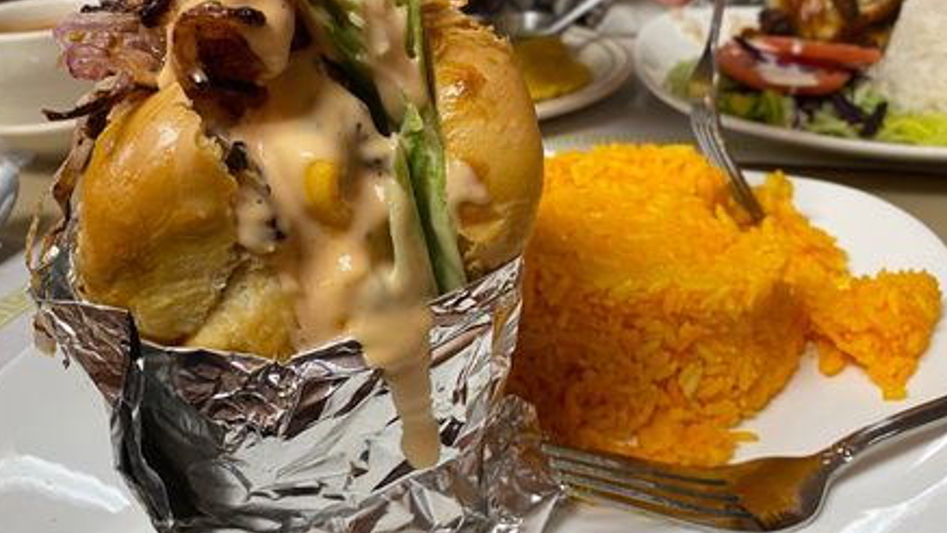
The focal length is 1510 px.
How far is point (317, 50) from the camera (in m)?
0.33
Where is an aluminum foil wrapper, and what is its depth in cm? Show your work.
Pixel: (317, 436)
Endpoints: (40, 336), (555, 484)
Size in the image = sqrt((555 - 40)**2 + (484 - 336)**2) = 536 px
True size ~ 11.8 cm
Depth = focal length * true size / size in the image = 1510 * 11.8 / 536 = 33.2 cm
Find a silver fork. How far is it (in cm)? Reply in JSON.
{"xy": [709, 85], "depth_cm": 55.4}
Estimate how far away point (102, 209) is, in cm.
31.5
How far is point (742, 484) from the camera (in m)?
0.37
